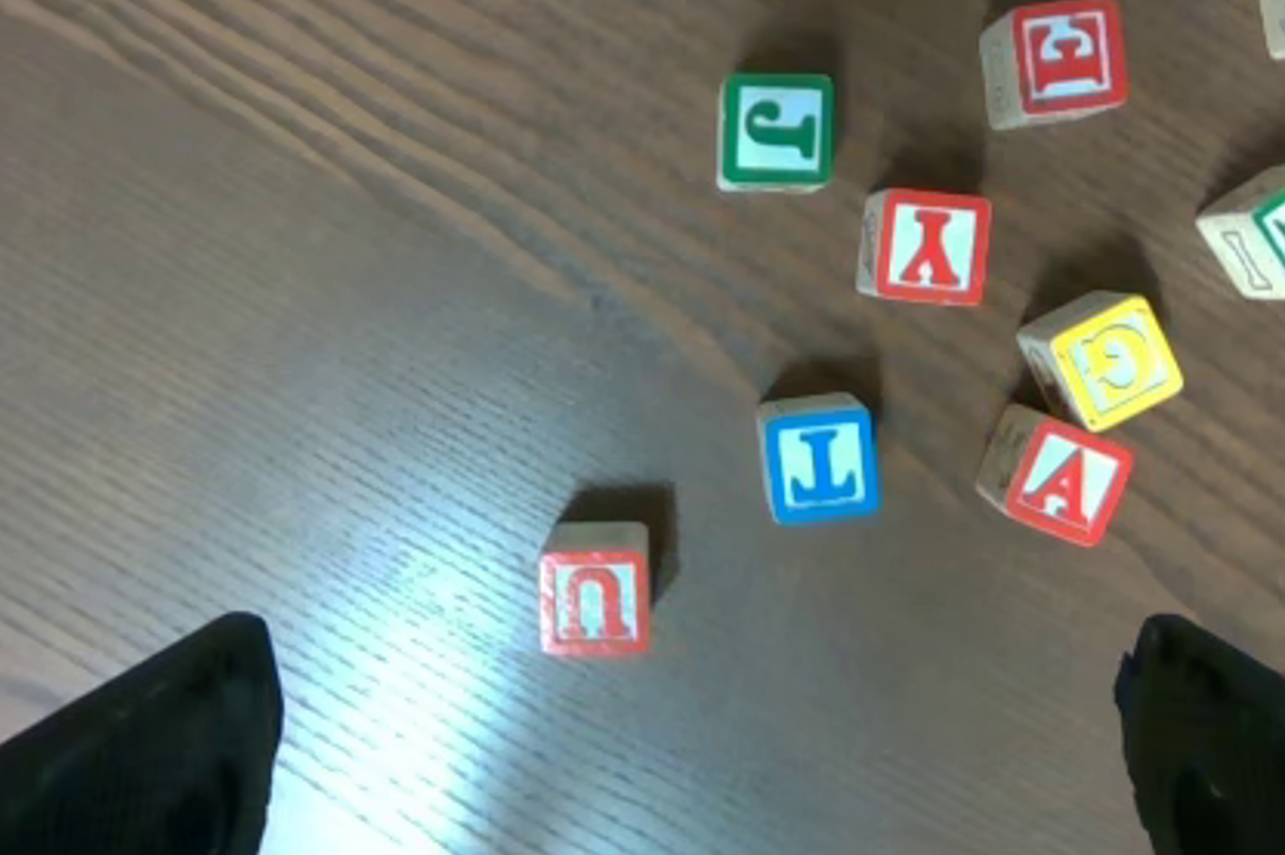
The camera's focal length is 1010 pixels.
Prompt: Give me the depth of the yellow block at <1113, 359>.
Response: about 281 millimetres

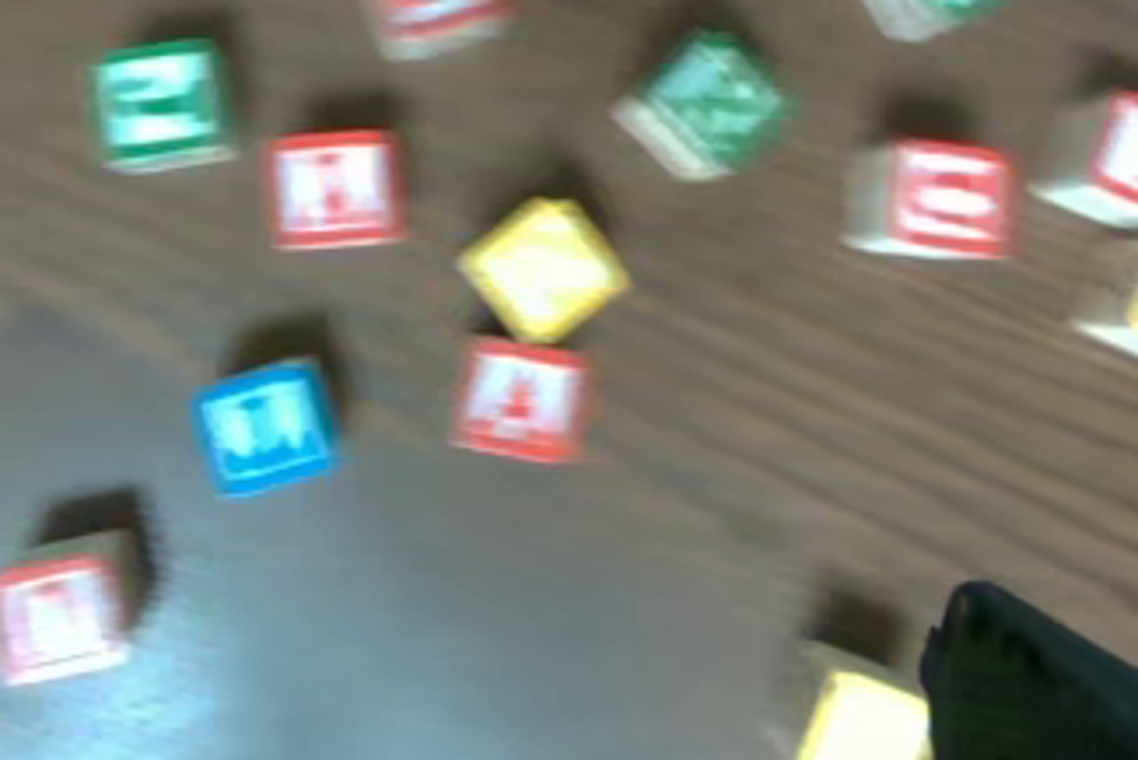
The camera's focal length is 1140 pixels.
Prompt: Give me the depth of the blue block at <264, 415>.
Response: about 308 millimetres

